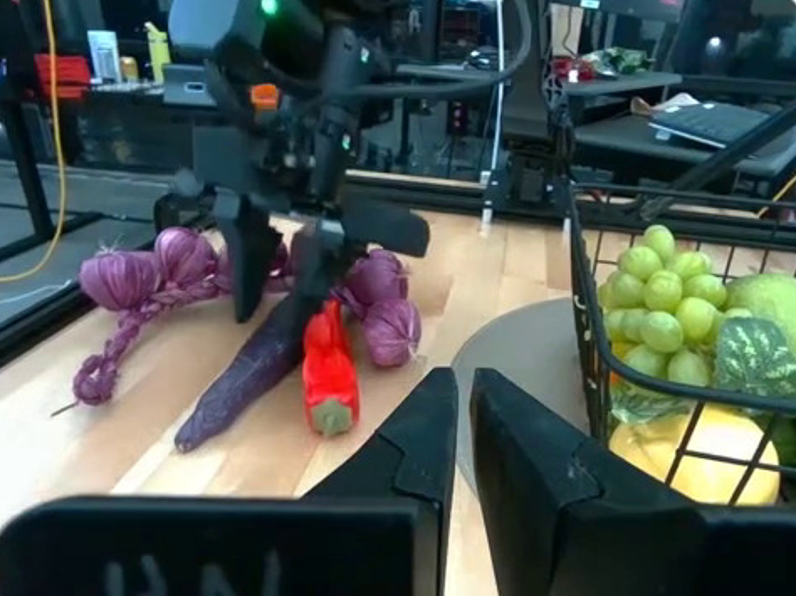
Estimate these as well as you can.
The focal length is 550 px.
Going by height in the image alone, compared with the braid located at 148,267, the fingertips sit lower.
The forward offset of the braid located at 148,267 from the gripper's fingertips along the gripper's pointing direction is 32 centimeters.
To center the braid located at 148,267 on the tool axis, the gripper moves 23 centimeters to the left and 7 centimeters down.
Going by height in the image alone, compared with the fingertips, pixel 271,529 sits lower.
